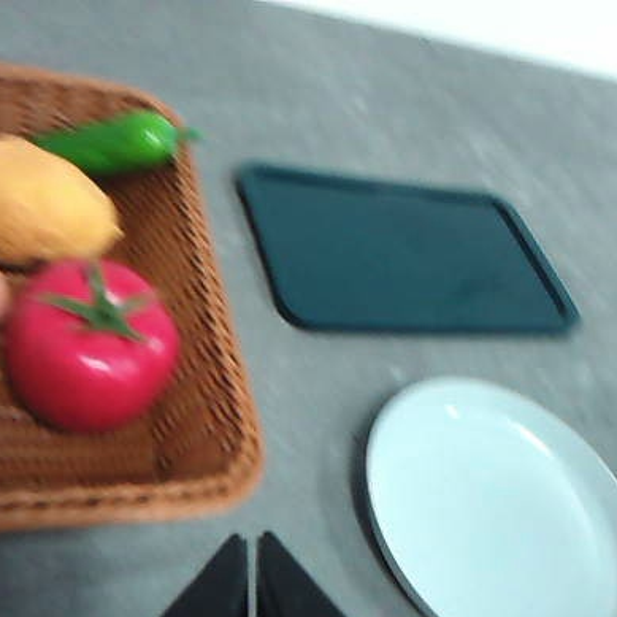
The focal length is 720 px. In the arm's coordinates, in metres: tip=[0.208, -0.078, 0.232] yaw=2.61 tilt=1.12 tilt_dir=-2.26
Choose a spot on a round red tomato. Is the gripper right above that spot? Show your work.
Round red tomato: at (91, 343)
Spot straight below the gripper: below the picture
Offset right in the picture ≈ -0.034 m
Offset up in the picture ≈ 0.160 m
Picture right, in the arm's axes = (cos(yaw), sin(yaw)) = (cos(2.61), sin(2.61)) = (-0.862, 0.507)
Picture up, in the arm's axes = (-sin(yaw), cos(yaw)) = (-0.507, -0.862)
Move = offset right · picture right + offset up · picture up = -0.034 · (-0.862, 0.507) + 0.160 · (-0.507, -0.862) = (-0.052, -0.155) m
Goal = tip + move = (0.208, -0.078) + (-0.052, -0.155) = (0.156, -0.233) m
Distance to move = √((-0.052)² + (-0.155)²) = 0.163 m
Lined up (within 0.02 m)? 0.163 ≥ 0.02, so no
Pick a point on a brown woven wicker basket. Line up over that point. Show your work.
Brown woven wicker basket: at (211, 416)
Spot straight below the gripper: below the picture
Offset right in the picture ≈ 0.029 m
Offset up in the picture ≈ 0.160 m
Picture right, in the arm's axes = (cos(yaw), sin(yaw)) = (cos(2.61), sin(2.61)) = (-0.862, 0.507)
Picture up, in the arm's axes = (-sin(yaw), cos(yaw)) = (-0.507, -0.862)
Move = offset right · picture right + offset up · picture up = 0.029 · (-0.862, 0.507) + 0.160 · (-0.507, -0.862) = (-0.106, -0.123) m
Goal = tip + move = (0.208, -0.078) + (-0.106, -0.123) = (0.102, -0.201) m
Distance to move = √((-0.106)² + (-0.123)²) = 0.162 m
Lined up already (within 0.02 m)? 0.162 ≥ 0.02, so no
